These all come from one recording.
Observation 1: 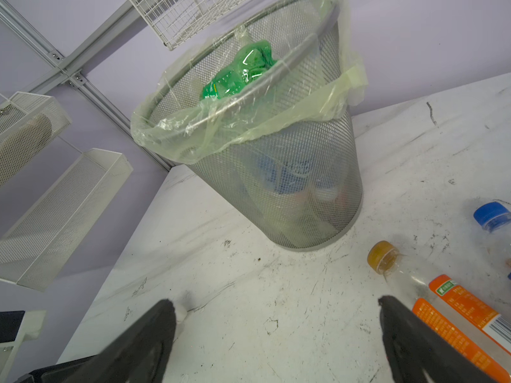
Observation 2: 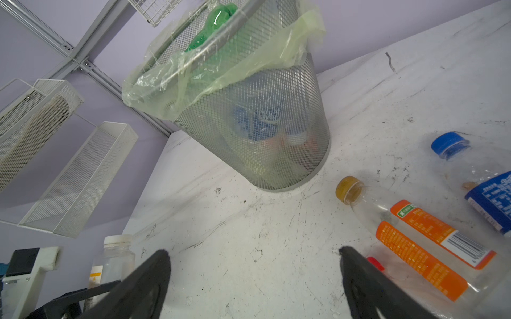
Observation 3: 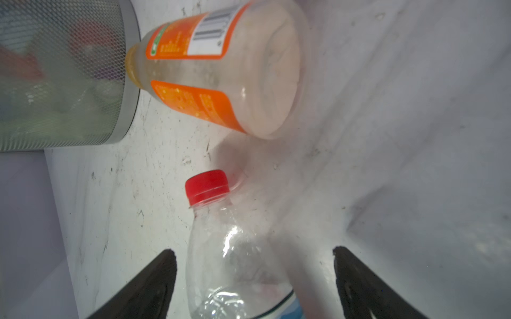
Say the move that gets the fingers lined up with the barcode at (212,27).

1.5cm to the left, 9.8cm up

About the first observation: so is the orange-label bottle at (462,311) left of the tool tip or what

no

